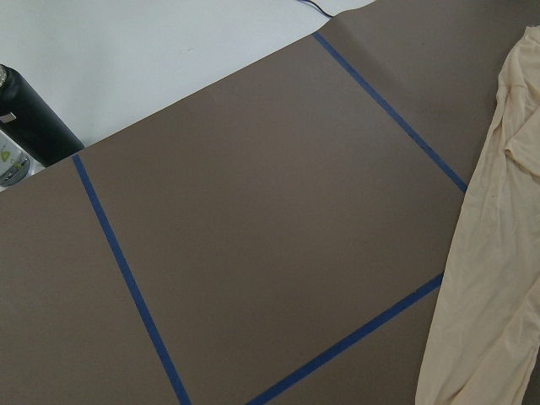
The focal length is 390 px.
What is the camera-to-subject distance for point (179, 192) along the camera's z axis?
510 millimetres

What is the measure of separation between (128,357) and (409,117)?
0.46 metres

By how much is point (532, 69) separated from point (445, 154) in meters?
0.20

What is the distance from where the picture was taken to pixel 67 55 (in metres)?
0.78

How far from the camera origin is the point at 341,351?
0.41 m

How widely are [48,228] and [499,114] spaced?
0.60 metres

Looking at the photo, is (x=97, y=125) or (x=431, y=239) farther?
(x=97, y=125)

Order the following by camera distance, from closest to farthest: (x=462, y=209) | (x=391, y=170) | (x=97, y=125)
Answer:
(x=462, y=209) < (x=391, y=170) < (x=97, y=125)

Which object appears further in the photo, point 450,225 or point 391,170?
point 391,170

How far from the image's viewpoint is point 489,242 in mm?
449

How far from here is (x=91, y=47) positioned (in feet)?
2.56

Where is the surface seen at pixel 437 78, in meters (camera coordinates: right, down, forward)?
(0.237, -0.179, 0.557)

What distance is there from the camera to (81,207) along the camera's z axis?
0.51 metres

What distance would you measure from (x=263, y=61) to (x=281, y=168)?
19.0 cm

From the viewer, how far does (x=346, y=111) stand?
0.54 m

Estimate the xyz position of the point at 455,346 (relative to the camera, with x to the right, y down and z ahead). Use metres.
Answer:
(0.191, 0.146, 0.404)

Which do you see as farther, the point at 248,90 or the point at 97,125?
the point at 97,125

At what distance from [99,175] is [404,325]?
16.71 inches

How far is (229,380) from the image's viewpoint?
0.41 metres

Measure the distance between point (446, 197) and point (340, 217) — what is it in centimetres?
13.2

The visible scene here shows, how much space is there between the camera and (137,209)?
1.653ft

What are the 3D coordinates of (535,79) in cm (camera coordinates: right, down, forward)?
(36.7, -17.4, 54.1)

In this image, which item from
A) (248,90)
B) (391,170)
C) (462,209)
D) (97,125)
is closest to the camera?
(462,209)
